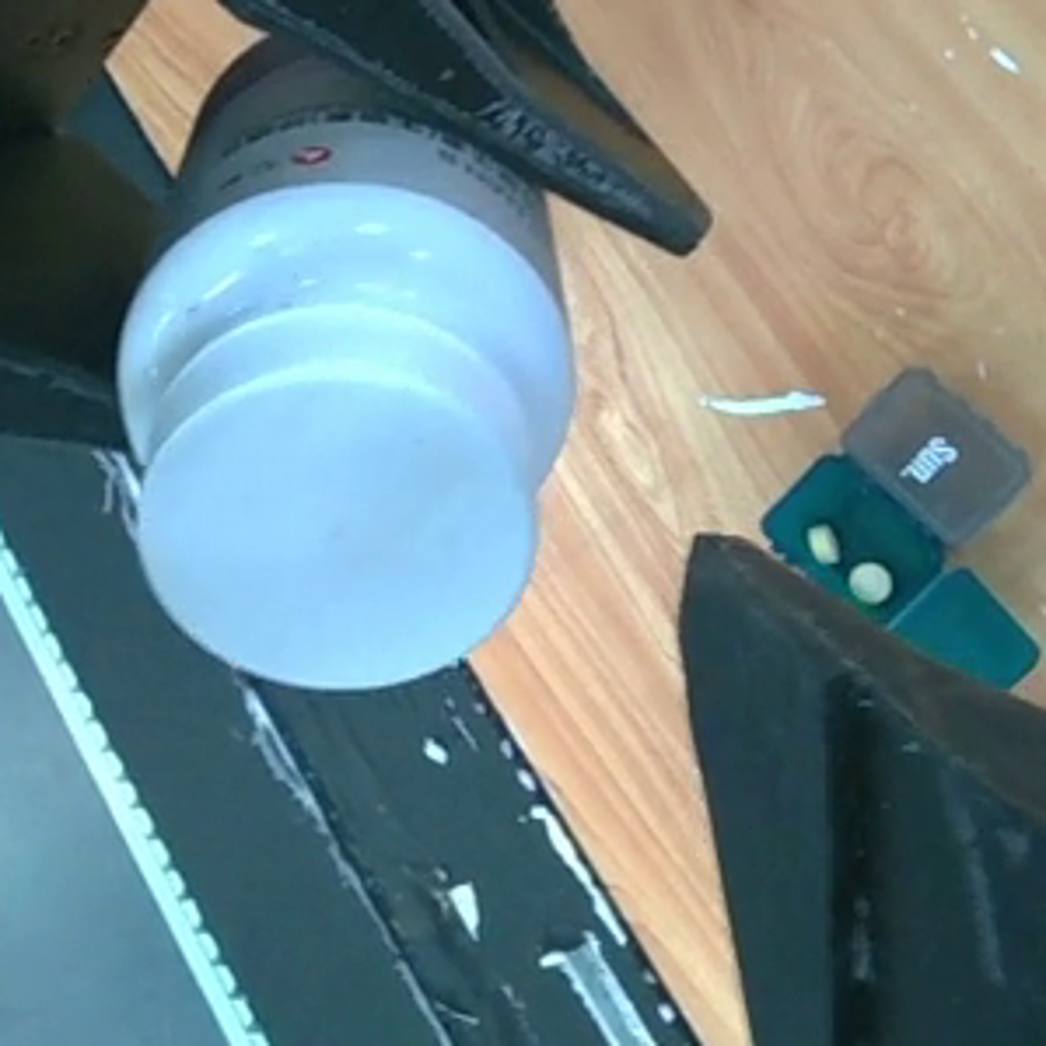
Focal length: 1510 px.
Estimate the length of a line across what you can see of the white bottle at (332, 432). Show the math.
Real span ≈ 6.1 cm
Edge pixels: (253, 673), (432, 135)
Apparent span = sqrt((432 - 253)^2 + (673 - 135)^2) = 567 px
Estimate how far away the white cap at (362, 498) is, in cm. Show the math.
Real span ≈ 3.7 cm
Edge pixels: (141, 498), (533, 498)
Apparent span = 533 - 141 = 392 px
Distance = focal length * real span / apparent span = 1510 * 3.7 / 392 = 14.3 cm
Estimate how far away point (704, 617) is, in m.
0.135
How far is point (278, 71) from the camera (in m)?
0.187
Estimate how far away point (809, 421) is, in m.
0.395
